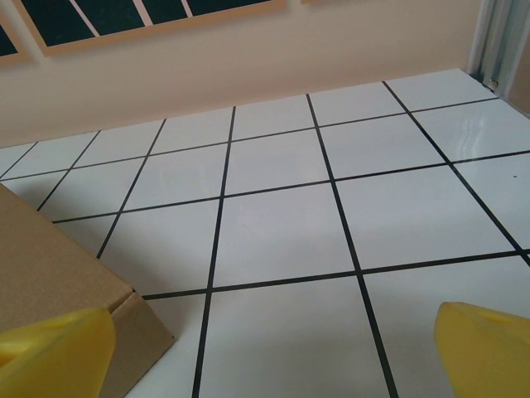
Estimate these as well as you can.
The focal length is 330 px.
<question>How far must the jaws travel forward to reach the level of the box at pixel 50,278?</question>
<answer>It's 0.073 m.</answer>
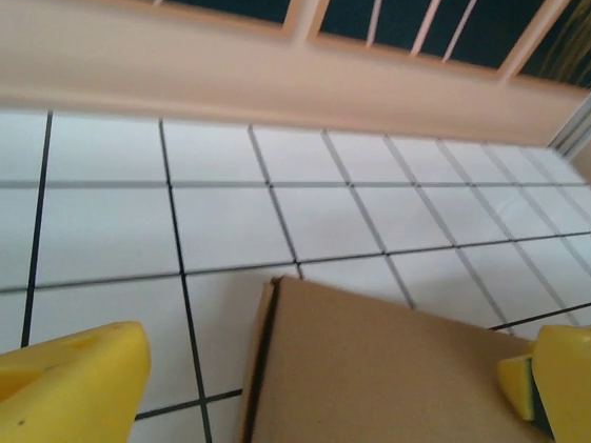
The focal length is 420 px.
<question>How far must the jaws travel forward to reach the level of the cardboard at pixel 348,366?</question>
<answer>It's 0.112 m.</answer>
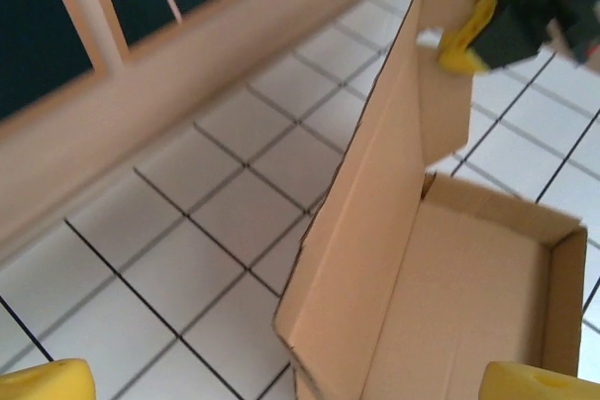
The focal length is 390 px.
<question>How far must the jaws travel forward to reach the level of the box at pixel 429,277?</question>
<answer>It's 0.299 m.</answer>
